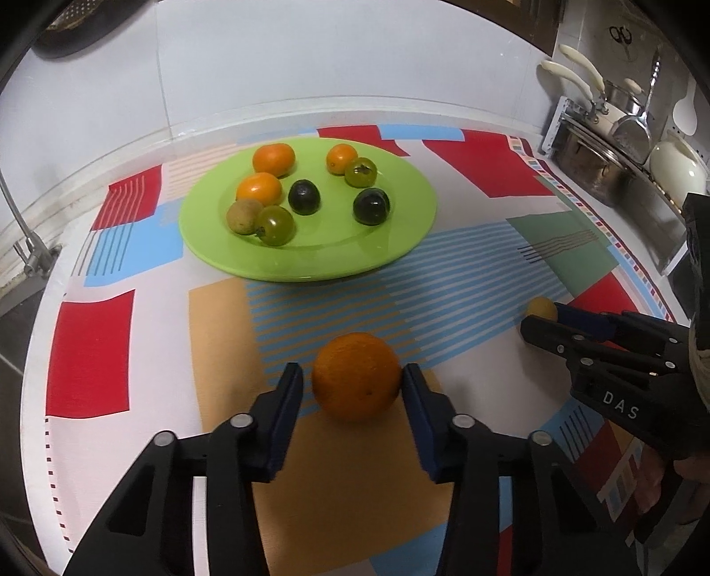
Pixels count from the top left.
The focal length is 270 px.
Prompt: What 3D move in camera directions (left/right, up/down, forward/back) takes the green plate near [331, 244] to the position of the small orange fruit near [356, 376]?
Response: Right 1.6 centimetres, down 6.8 centimetres, back 8.2 centimetres

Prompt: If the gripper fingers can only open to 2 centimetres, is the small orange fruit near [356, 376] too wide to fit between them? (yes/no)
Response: Yes

